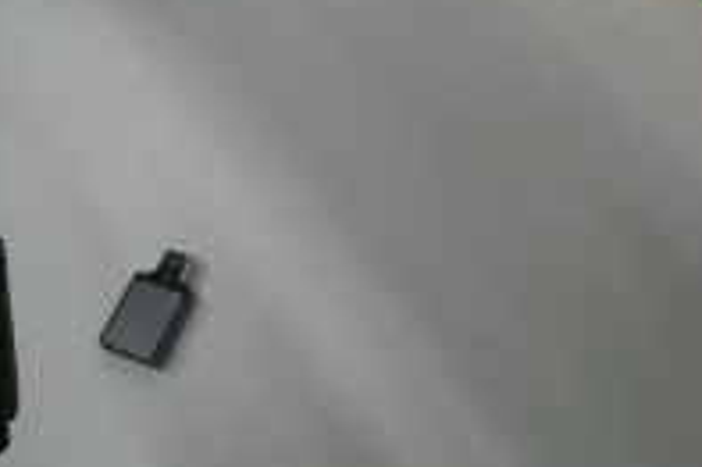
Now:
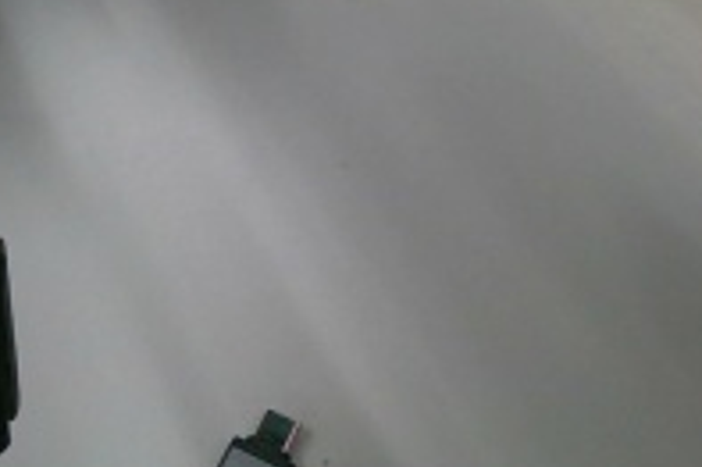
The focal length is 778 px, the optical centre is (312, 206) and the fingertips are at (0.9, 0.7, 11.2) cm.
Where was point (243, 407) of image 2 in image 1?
[145, 252]
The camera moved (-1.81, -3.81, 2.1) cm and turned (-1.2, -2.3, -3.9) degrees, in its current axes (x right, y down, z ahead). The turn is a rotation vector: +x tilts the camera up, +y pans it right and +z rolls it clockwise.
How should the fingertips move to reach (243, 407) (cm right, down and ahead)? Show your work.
Match in image 1: (145, 252)
Lens distortion: small
Corrected for the turn = (145, 252) rotated by (1.2, 2.3, 3.9) degrees = (175, 225)
Parallax in y = 225 - 407 = -182 px
Pixels from centre = 225 - 206 = 19 px
Depth = (focal length · move down - pixels from centre · move ahead) / parallax = (778 · (-3.81) - 19 · 2.1) / (-182) = (-2964.18 - 39.9) / (-182) = -3004.08 / (-182) = 16.5 cm
Right of the camera = (x - centre x) · depth / focal length = (243 - 312) · 16.5 / 778 = -1.5 cm
Down from the camera = (y - centre y) · depth / focal length = (407 - 206) · 16.5 / 778 = 4.3 cm
Offset = (right, down, depth) - fingertips = (-1.5, 4.3, 16.5) - (0.9, 0.7, 11.2) = (-2.4, 3.6, 5.3) cm
Between the fingers? no
